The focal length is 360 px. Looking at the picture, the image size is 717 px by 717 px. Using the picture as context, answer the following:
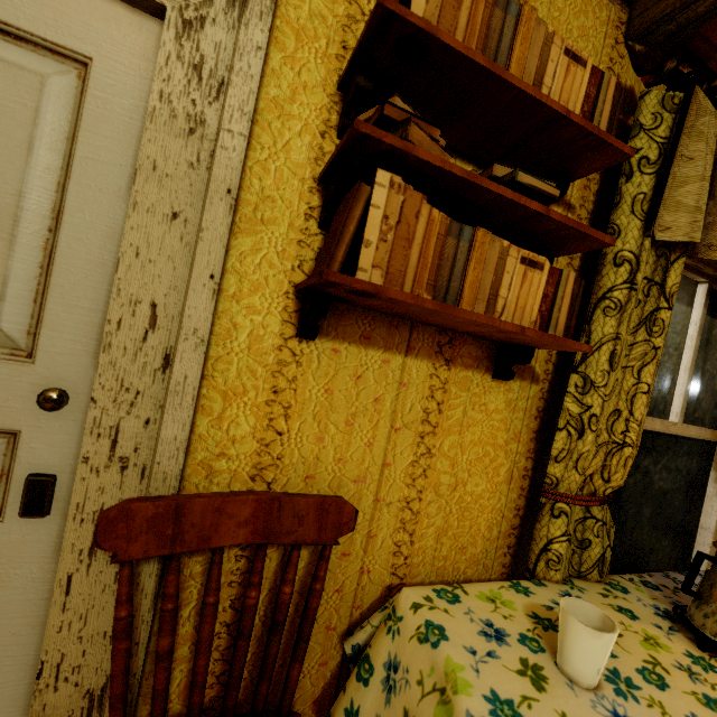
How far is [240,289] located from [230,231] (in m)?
0.14

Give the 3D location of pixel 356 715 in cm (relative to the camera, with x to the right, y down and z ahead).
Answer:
(0, 87, 87)

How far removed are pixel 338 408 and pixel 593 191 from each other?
1.23 meters

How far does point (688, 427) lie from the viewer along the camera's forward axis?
66.6 inches

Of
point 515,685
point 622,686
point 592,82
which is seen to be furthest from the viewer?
point 592,82

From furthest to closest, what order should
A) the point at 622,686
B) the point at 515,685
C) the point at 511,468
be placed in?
the point at 511,468
the point at 622,686
the point at 515,685

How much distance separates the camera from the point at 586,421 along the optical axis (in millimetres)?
1168

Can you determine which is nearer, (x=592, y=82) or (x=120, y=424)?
(x=120, y=424)

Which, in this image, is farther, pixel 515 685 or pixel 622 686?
pixel 622 686

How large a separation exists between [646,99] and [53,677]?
2.33 meters

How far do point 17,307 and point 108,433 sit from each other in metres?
0.34

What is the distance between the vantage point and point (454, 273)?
86cm

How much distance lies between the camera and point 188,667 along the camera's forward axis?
37.4 inches

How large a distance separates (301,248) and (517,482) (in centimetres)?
110

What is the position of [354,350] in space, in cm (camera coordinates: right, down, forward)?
(-1, -2, 104)

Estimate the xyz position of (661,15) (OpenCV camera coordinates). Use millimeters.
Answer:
(1018, -1153, 1204)

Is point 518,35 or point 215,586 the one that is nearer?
point 215,586

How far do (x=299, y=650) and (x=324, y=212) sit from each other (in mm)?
1104

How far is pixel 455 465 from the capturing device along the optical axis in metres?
1.20

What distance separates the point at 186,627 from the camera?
940 mm

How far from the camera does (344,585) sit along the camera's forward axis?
109 centimetres

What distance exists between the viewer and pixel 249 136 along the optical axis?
2.93ft

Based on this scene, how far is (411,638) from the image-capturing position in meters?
0.88
